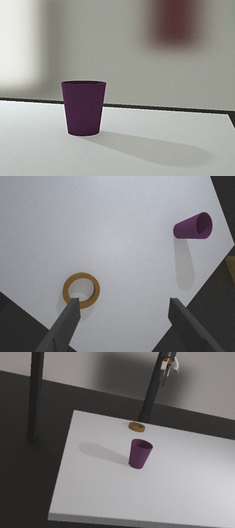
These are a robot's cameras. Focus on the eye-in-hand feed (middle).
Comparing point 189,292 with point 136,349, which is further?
point 189,292

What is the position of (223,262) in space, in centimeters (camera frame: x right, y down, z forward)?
(160.7, -1.4, 184.3)

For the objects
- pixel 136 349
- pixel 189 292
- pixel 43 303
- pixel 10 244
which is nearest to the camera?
pixel 10 244

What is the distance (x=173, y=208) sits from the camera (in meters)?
0.486

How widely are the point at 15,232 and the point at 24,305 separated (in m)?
0.185

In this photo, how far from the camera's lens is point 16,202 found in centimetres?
29.5

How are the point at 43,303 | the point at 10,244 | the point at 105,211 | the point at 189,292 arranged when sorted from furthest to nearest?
the point at 189,292
the point at 105,211
the point at 43,303
the point at 10,244

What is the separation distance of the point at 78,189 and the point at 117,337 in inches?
19.38

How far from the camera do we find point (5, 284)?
0.978ft

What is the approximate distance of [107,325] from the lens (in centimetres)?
41.1

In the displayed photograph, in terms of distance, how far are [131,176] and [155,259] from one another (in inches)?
11.91

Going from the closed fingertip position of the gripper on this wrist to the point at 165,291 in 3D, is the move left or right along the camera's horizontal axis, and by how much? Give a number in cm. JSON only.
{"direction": "right", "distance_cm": 19.4}

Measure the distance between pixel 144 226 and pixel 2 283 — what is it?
440 mm

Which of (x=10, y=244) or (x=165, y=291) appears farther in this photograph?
(x=165, y=291)

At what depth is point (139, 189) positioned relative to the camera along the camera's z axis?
0.420 meters

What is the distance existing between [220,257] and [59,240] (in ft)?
2.467

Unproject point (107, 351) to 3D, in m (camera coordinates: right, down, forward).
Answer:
(-0.036, 0.302, 0.418)

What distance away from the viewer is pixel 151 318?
0.484 m

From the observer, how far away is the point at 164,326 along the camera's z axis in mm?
515

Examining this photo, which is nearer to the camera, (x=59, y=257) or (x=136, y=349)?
(x=59, y=257)

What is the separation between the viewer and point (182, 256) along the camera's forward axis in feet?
1.719

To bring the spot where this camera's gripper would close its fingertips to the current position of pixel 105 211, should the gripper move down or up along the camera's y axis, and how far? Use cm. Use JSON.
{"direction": "up", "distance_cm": 19.5}

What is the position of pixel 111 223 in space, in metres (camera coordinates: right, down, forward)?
(-0.021, -0.129, 0.390)

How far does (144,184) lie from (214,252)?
481mm

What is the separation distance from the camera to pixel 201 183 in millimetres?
535

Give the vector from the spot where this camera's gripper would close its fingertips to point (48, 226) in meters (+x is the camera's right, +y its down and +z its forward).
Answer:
(-0.187, -0.131, 0.237)

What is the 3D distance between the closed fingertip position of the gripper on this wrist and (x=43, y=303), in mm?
329
